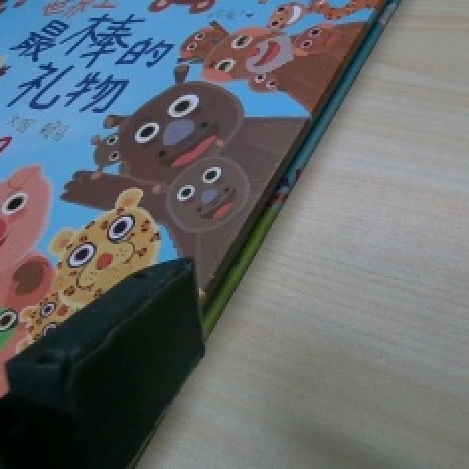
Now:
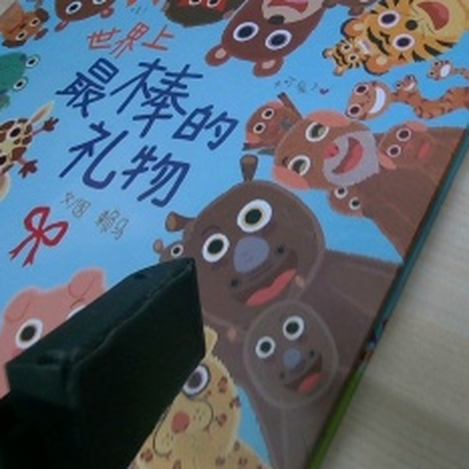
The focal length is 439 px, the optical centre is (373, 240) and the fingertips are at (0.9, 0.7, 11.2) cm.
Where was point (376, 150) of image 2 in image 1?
[291, 46]
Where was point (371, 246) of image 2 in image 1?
[283, 108]
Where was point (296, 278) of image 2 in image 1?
[217, 141]
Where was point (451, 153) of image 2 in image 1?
[355, 39]
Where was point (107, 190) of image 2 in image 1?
[52, 108]
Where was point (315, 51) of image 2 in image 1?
out of view
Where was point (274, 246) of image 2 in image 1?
[199, 123]
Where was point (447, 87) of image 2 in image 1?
out of view
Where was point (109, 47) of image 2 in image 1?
[62, 12]
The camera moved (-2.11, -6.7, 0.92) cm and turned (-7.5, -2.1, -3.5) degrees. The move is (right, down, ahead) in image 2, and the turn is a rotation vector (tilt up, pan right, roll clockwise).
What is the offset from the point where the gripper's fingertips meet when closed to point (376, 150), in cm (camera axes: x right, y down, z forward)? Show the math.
Same point in image 1: (291, 46)
Lens distortion: small
Corrected for the turn = (291, 46) rotated by (7.5, 2.1, 3.5) degrees = (317, -31)
Disparity in y = -31 - 150 = -181 px
Pixels from centre = -31 - 240 = -271 px
Depth = (focal length × move down - pixels from centre × move ahead) / disparity = (439 × (-6.7) - (-271) × 0.92) / (-181) = (-2941.3 - (-249.32)) / (-181) = -2691.98 / (-181) = 14.9 cm
Right of the camera = (x - centre x) × depth / focal length = (376 - 373) × 14.9 / 439 = 0.1 cm
Down from the camera = (y - centre y) × depth / focal length = (150 - 240) × 14.9 / 439 = -3.1 cm
From the fingertips = (right, down, depth) - fingertips = (0.1, -3.1, 14.9) - (0.9, 0.7, 11.2) = (-0.8, -3.8, 3.7) cm
Would the fingertips close on that exact spot? no
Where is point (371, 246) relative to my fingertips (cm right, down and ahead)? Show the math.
Same point in image 1: (283, 108)
Lens distortion: small
Corrected for the turn = (283, 108) rotated by (7.5, 2.1, 3.5) degrees = (306, 38)
Disparity in y = 38 - 246 = -208 px
Pixels from centre = 38 - 240 = -202 px
Depth = (focal length × move down - pixels from centre × move ahead) / disparity = (439 × (-6.7) - (-202) × 0.92) / (-208) = (-2941.3 - (-185.84)) / (-208) = -2755.46 / (-208) = 13.2 cm
Right of the camera = (x - centre x) × depth / focal length = (371 - 373) × 13.2 / 439 = -0.1 cm
Down from the camera = (y - centre y) × depth / focal length = (246 - 240) × 13.2 / 439 = 0.2 cm
From the fingertips = (right, down, depth) - fingertips = (-0.1, 0.2, 13.2) - (0.9, 0.7, 11.2) = (-1.0, -0.5, 2.0) cm
Would the fingertips close on that exact spot? no
